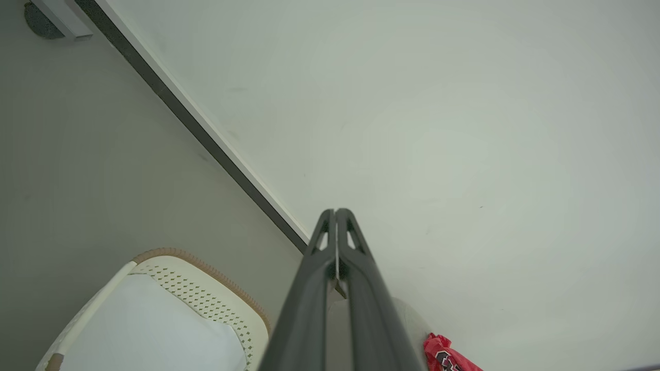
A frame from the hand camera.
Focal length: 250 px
Ranking the basket at pixel (206, 299) and the spot at pixel (489, 94) by depth, the farther comes out as the spot at pixel (489, 94).
Subtracting the depth of the spot at pixel (571, 59) from that of the spot at pixel (306, 224) gives 33.6 cm.
The spot at pixel (492, 224) has a depth from the camera of 75.4 cm.
The camera sees the spot at pixel (94, 225) at a depth of 42.0 cm.
The photo places the spot at pixel (210, 104) at a depth of 63.5 cm.
The vector from the spot at pixel (204, 76) to the basket at pixel (206, 299) has a length of 50.3 cm.
The distance between the camera and the spot at pixel (204, 76) comes out to 59.8 cm.
